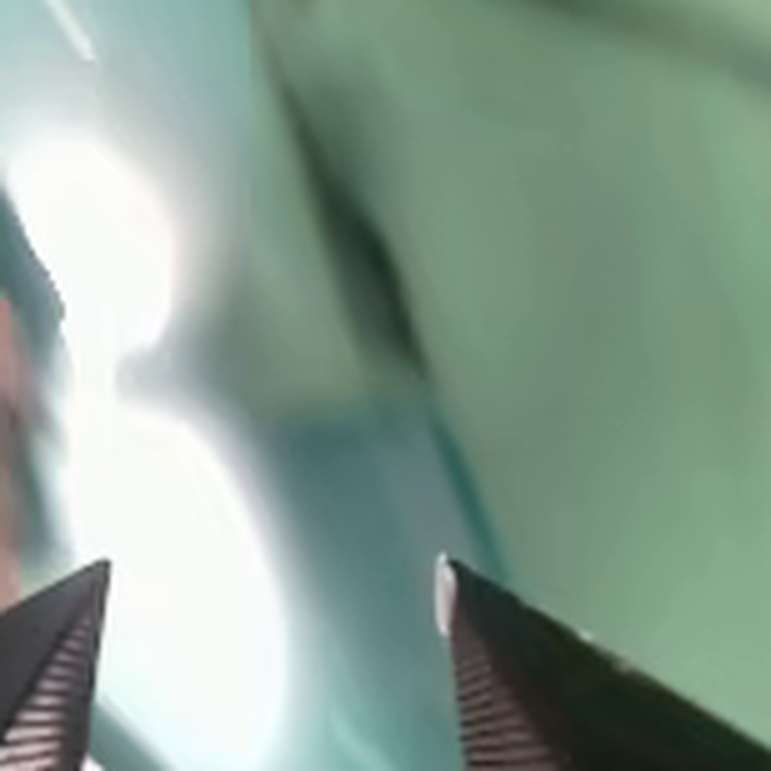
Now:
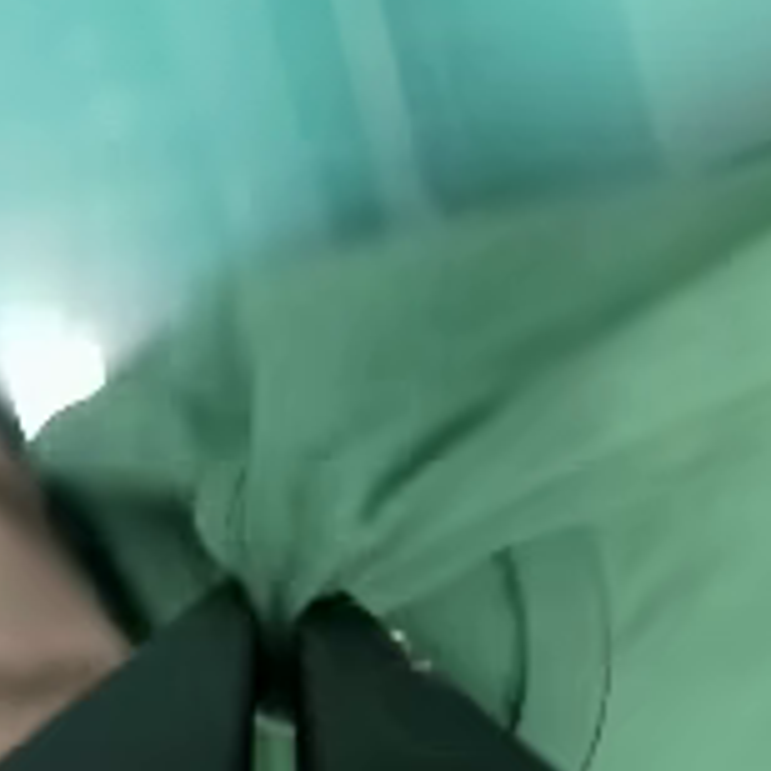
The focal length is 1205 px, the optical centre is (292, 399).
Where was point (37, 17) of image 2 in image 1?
out of view
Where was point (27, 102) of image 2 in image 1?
out of view
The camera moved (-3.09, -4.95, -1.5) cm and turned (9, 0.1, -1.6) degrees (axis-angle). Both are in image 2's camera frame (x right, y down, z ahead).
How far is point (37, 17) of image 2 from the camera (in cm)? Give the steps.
Match in image 1: out of view, so can't triangulate
Estimated depth ≈ 27.8 cm
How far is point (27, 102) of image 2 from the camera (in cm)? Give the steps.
Match in image 1: out of view, so can't triangulate
Estimated depth ≈ 27.9 cm
